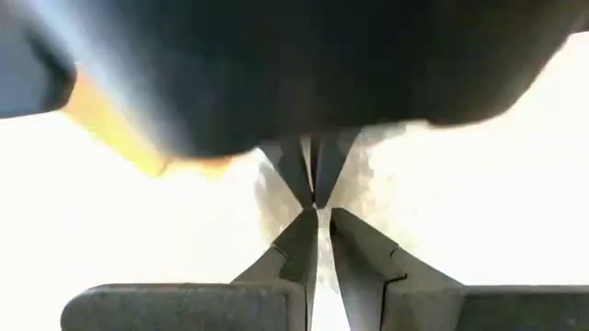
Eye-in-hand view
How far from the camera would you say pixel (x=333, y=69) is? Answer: 3.0 centimetres
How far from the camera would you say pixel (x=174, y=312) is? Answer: 3.5 centimetres
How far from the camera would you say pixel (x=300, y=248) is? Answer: 7.2 centimetres
